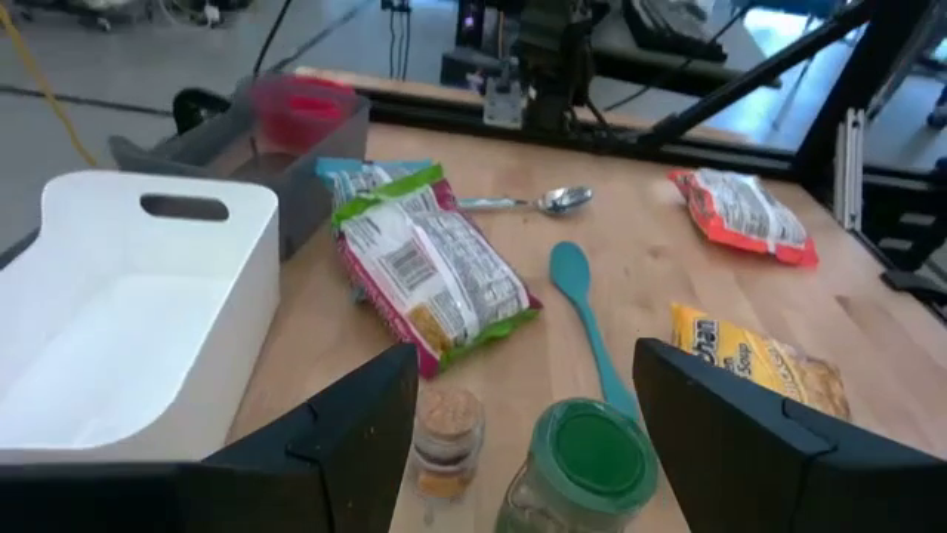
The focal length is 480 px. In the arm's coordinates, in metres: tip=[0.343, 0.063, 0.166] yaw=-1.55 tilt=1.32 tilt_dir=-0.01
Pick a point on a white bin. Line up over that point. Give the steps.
White bin: at (139, 290)
Where the gripper would land: below the image
Gap right in the image ≈ -0.233 m
Gap up in the image ≈ 0.190 m
Image right, in the arm's axes = (cos(yaw), sin(yaw)) = (cos(-1.55), sin(-1.55)) = (0.021, -1.000)
Image up, in the arm's axes = (-sin(yaw), cos(yaw)) = (1.000, 0.021)
Move = gap right * image right + gap up * image up = -0.233 * (0.021, -1.000) + 0.190 * (1.000, 0.021) = (0.185, 0.237) m
New position = tip + move = (0.343, 0.063) + (0.185, 0.237) = (0.528, 0.300) m
Distance to move = sqrt(0.185^2 + 0.237^2) = 0.301 m
Already lined up (within 0.02 m)? 0.301 >= 0.02, so no
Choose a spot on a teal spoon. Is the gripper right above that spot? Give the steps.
Teal spoon: at (570, 274)
Where the gripper would land: below the image
Gap right in the image ≈ 0.087 m
Gap up in the image ≈ 0.260 m
Image right, in the arm's axes = (cos(yaw), sin(yaw)) = (cos(-1.55), sin(-1.55)) = (0.021, -1.000)
Image up, in the arm's axes = (-sin(yaw), cos(yaw)) = (1.000, 0.021)
Move = gap right * image right + gap up * image up = 0.087 * (0.021, -1.000) + 0.260 * (1.000, 0.021) = (0.262, -0.082) m
New position = tip + move = (0.343, 0.063) + (0.262, -0.082) = (0.605, -0.019) m
Distance to move = sqrt(0.262^2 + (-0.082)^2) = 0.275 m
Lined up (within 0.02 m)? 0.275 >= 0.02, so no
